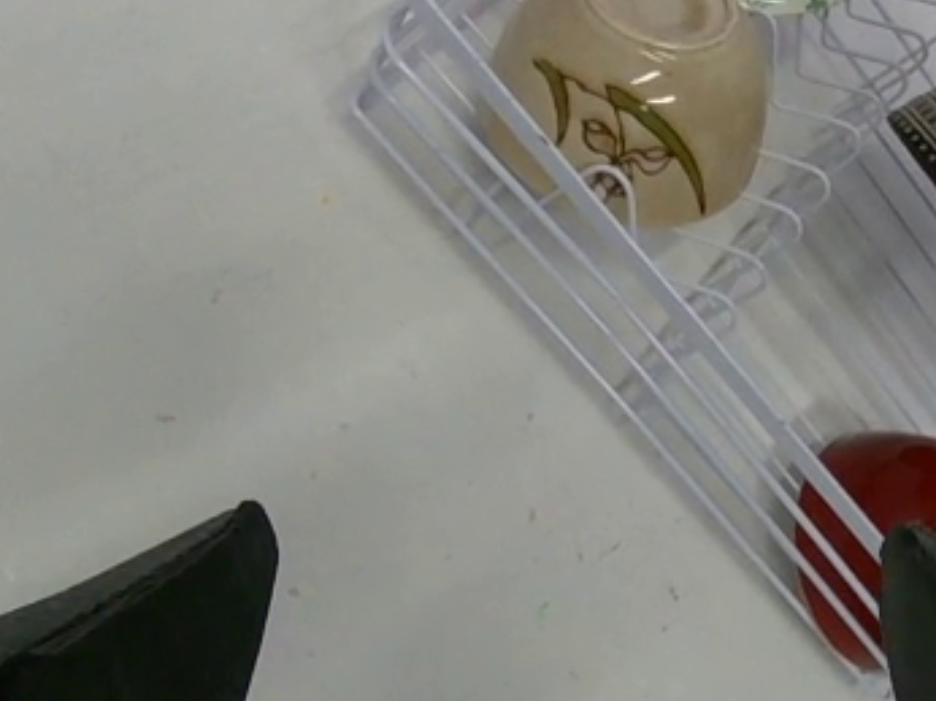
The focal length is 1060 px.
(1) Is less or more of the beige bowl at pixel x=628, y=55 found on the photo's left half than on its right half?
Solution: less
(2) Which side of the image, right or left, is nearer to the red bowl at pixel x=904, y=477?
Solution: right
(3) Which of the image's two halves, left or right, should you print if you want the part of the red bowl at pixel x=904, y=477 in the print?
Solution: right
